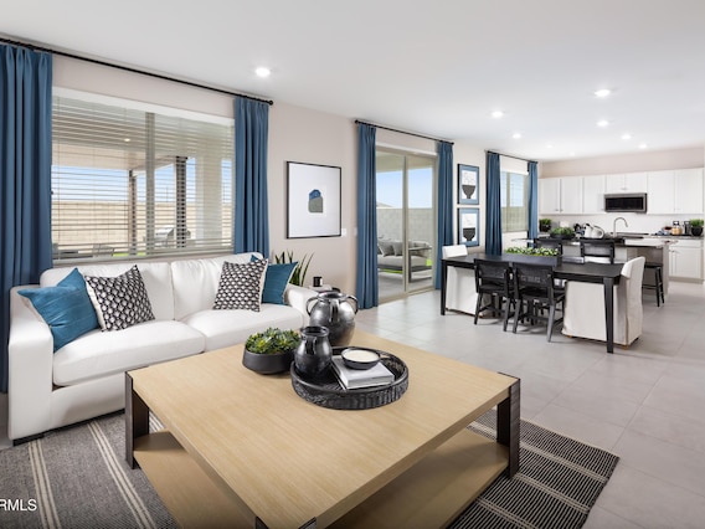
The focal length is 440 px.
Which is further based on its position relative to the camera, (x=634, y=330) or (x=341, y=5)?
(x=634, y=330)

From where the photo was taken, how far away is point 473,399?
1.89 meters

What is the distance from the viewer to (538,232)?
1000 centimetres

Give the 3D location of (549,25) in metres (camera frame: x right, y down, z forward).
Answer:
(1.37, -1.66, 3.05)

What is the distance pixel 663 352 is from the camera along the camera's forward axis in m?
4.06

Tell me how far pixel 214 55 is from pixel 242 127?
3.14ft

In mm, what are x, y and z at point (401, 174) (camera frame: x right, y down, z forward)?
(739, -1361, 6609)

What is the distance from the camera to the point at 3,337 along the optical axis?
3.12 metres

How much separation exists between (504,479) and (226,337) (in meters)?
2.09

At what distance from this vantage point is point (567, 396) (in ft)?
10.0

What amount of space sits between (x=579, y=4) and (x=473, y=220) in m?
5.40

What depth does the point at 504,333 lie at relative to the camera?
4.71 meters

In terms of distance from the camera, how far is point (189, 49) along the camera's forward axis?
3.39 m

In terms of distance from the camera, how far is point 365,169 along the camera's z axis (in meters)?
5.79

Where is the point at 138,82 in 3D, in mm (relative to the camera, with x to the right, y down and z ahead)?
(-1882, -1597, 3803)

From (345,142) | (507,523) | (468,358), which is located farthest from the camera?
(345,142)

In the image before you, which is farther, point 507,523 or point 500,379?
point 500,379

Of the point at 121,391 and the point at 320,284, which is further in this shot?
the point at 320,284

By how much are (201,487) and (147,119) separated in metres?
3.26

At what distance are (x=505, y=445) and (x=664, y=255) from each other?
6085 millimetres

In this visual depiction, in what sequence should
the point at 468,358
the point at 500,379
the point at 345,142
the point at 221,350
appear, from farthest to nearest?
the point at 345,142, the point at 468,358, the point at 221,350, the point at 500,379

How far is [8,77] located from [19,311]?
1681 millimetres

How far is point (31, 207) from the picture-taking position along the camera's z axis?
3204mm
